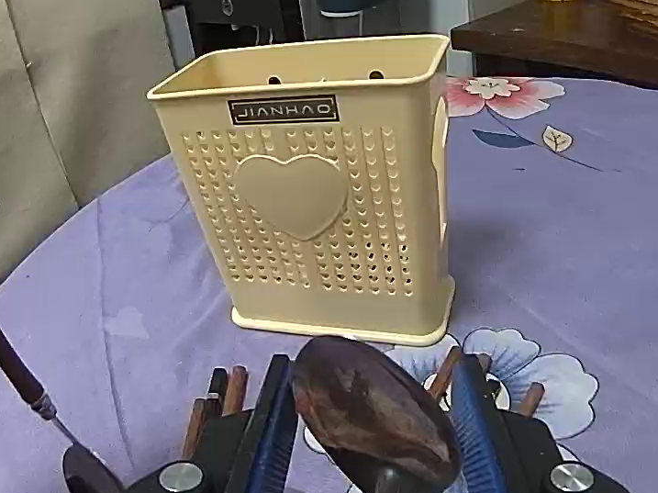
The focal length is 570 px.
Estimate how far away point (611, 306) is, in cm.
30.8
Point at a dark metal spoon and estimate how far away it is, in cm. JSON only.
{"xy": [374, 420], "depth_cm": 10.8}
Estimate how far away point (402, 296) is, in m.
0.294
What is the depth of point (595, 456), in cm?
22.7
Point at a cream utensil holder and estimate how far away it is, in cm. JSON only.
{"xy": [308, 151], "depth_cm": 25.4}
